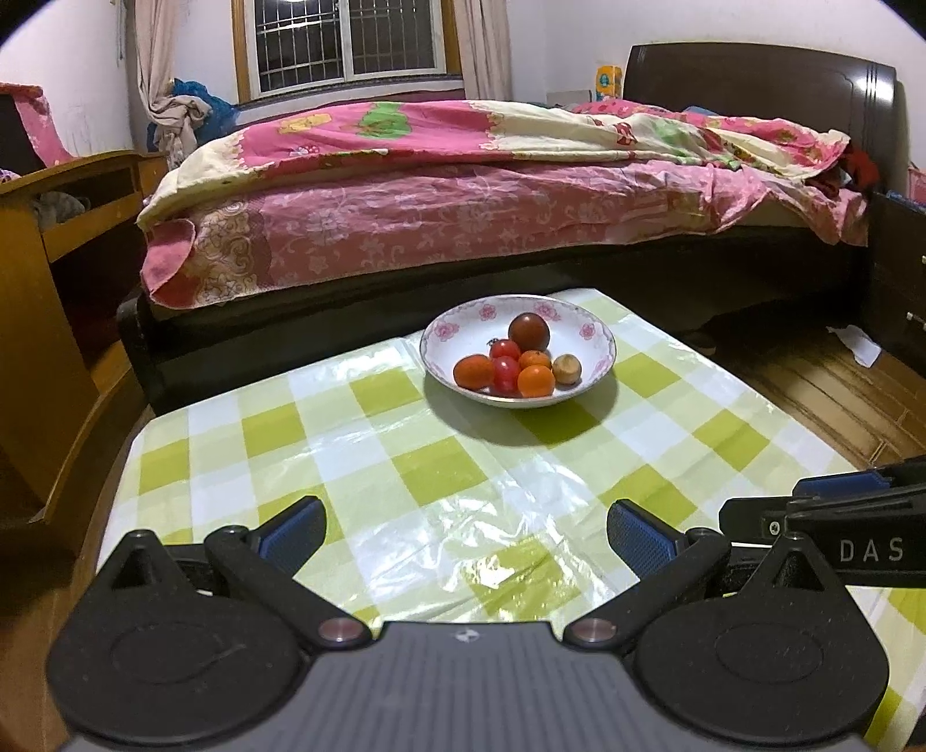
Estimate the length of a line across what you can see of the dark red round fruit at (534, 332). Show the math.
Physical size ≈ 4.1 cm
Edge pixels: (508, 332), (550, 332)
Size in the image = 550 − 508 = 42 px
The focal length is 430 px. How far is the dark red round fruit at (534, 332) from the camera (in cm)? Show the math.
Depth = focal length × physical size ÷ size in the image = 430 × 4.1 ÷ 42 = 42.0 cm
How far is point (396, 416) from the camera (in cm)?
37.5
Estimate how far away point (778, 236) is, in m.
0.691
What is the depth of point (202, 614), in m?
0.055
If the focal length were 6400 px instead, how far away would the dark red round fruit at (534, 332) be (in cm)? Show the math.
Depth = focal length × physical size ÷ size in the image = 6400 × 4.1 ÷ 42 = 624.8 cm
